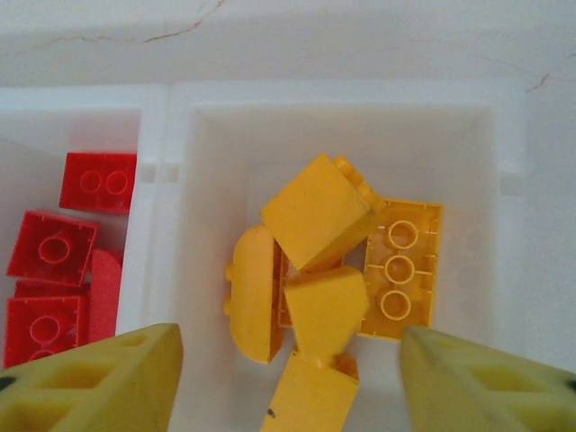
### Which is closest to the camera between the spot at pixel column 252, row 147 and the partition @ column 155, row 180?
Between the spot at pixel column 252, row 147 and the partition @ column 155, row 180, the one closer to the camera is the partition @ column 155, row 180.

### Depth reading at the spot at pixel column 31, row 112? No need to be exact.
The scene depth at the spot at pixel column 31, row 112 is 144 mm.

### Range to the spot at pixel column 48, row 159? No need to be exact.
The spot at pixel column 48, row 159 appears at a camera distance of 201 mm.

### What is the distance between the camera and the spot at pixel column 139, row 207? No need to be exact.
Seen from the camera, the spot at pixel column 139, row 207 lies at a depth of 125 mm.

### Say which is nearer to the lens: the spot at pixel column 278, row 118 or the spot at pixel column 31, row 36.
For the spot at pixel column 278, row 118 versus the spot at pixel column 31, row 36, closer to the camera is the spot at pixel column 278, row 118.

